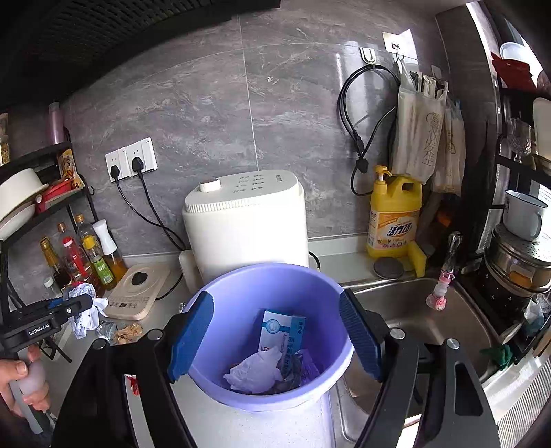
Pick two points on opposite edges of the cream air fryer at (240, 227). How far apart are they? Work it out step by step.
Physical size ≈ 18.2 cm
Edges: (189, 239), (305, 212)
Size in the image = √((305 − 189)² + (239 − 212)²) = 119 px
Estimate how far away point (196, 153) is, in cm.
45.3
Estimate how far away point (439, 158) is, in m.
0.374
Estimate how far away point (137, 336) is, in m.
0.359
